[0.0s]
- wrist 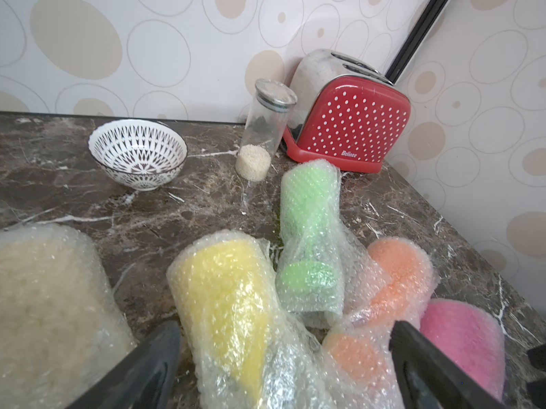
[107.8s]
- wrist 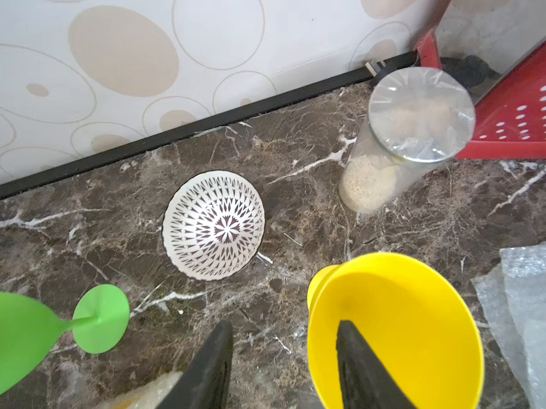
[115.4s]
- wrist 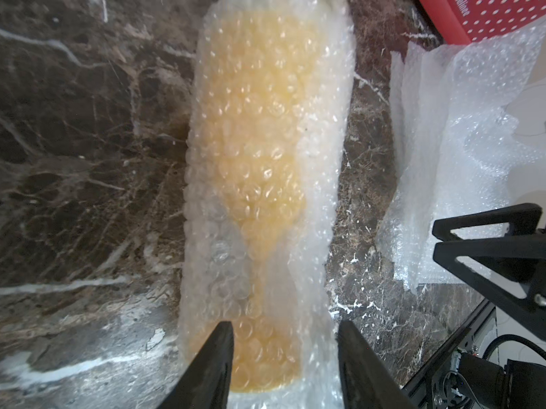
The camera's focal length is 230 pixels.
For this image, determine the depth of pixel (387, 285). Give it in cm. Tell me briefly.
Pixel (387, 285) lies at roughly 29.6 cm from the camera.
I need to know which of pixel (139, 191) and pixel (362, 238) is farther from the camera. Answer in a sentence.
Measured from the camera, the farther of pixel (139, 191) and pixel (362, 238) is pixel (362, 238).
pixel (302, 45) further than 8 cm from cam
Yes
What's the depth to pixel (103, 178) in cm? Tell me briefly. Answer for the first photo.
By my estimate, pixel (103, 178) is 33.6 cm from the camera.
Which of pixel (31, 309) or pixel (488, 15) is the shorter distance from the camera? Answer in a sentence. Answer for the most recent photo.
Of pixel (488, 15) and pixel (31, 309), the one nearer the lens is pixel (31, 309).
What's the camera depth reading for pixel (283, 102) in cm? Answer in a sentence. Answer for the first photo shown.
From where the picture was taken, pixel (283, 102) is about 33.4 cm away.
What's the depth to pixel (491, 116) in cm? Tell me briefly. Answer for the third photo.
The z-distance from the camera to pixel (491, 116) is 37.3 cm.
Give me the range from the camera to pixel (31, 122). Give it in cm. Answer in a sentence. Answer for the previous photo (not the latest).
The estimated depth of pixel (31, 122) from the camera is 31.2 cm.
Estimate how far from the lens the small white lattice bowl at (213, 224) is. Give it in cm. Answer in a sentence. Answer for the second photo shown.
The small white lattice bowl at (213, 224) lies at roughly 29.3 cm from the camera.
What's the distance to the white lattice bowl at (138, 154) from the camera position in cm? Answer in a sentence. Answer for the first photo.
The camera sees the white lattice bowl at (138, 154) at a depth of 35.8 cm.
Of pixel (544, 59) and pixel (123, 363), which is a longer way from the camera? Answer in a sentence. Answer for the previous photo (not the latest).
From the camera's viewpoint, the farther of pixel (544, 59) and pixel (123, 363) is pixel (123, 363).
